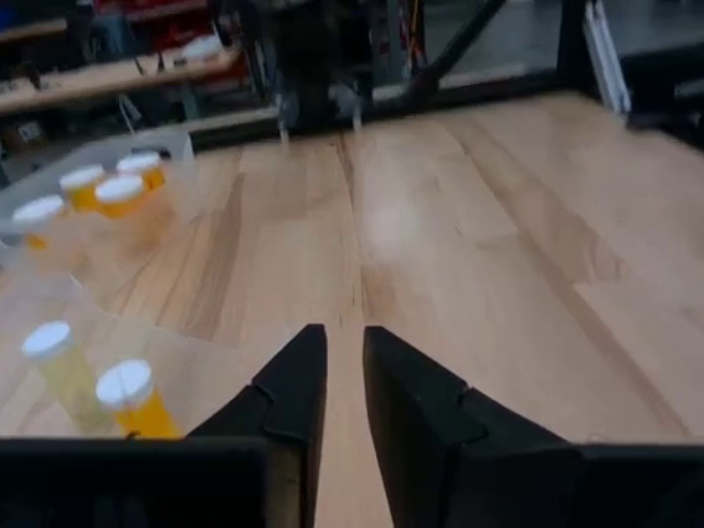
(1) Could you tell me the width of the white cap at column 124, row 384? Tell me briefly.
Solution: Something like 2.7 cm.
